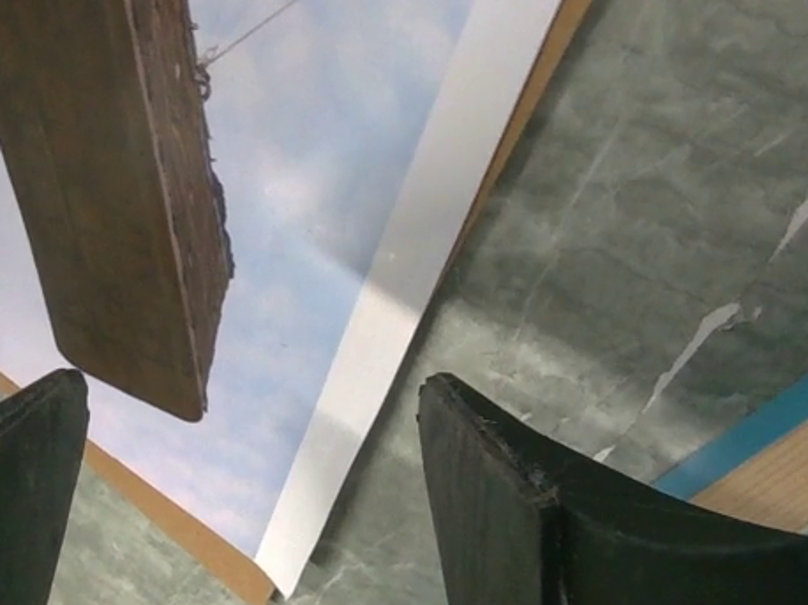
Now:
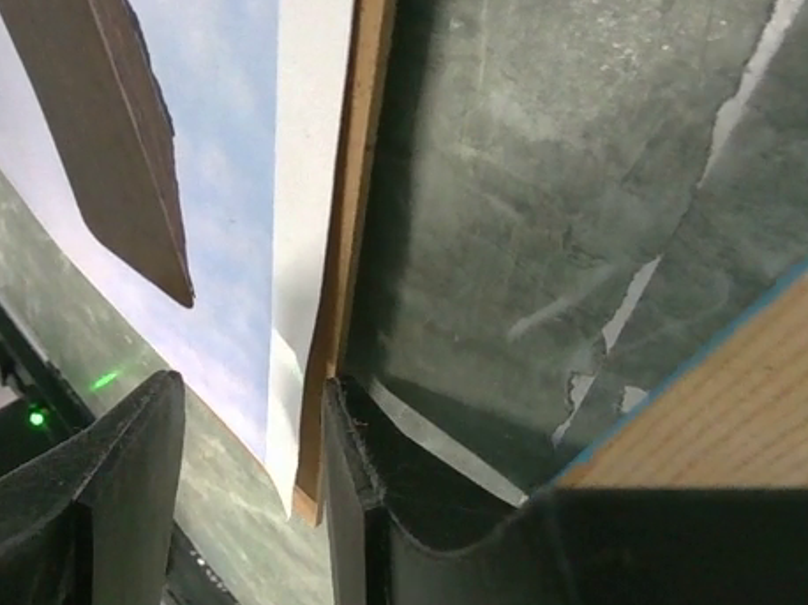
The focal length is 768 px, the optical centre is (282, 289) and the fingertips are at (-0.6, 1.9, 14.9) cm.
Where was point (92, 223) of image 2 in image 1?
[74, 354]
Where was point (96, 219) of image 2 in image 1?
[82, 350]
